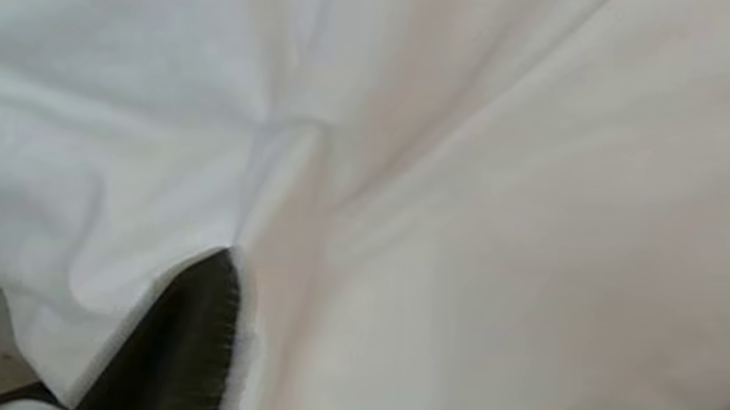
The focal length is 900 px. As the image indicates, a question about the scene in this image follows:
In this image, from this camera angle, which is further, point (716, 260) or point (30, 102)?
point (30, 102)

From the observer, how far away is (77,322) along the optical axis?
0.256 metres

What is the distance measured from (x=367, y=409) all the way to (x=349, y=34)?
0.089m

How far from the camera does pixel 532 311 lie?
202 millimetres

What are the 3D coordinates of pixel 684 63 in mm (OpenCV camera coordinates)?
(70, -31, 196)

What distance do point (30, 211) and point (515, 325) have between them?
14.2 cm

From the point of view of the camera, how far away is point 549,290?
20.1 cm

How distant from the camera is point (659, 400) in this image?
0.189 m

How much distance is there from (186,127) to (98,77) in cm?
2.7

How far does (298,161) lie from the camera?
222 mm

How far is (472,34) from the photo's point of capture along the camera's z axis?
0.686 feet

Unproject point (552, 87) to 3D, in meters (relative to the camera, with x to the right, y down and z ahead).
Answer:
(0.042, -0.026, 0.204)

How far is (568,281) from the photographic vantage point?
20.0cm

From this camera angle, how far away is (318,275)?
0.728 ft

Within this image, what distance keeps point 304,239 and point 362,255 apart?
0.015 m

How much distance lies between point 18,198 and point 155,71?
2.41 inches

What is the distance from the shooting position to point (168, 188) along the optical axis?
0.238 m

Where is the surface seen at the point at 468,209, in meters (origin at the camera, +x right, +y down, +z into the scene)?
(0.024, 0.001, 0.209)

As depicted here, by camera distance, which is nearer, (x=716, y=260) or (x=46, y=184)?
(x=716, y=260)
